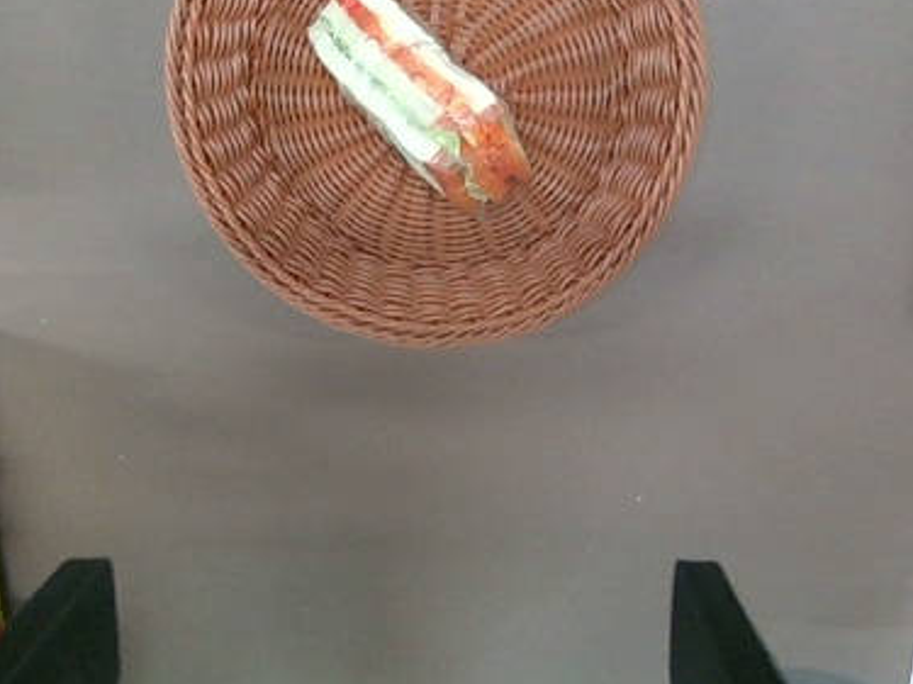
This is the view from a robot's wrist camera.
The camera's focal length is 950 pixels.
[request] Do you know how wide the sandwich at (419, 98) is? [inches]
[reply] About 2.0 inches
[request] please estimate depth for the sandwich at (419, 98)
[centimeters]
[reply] About 45.7 centimeters
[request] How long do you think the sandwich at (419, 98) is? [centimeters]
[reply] About 14.3 centimeters
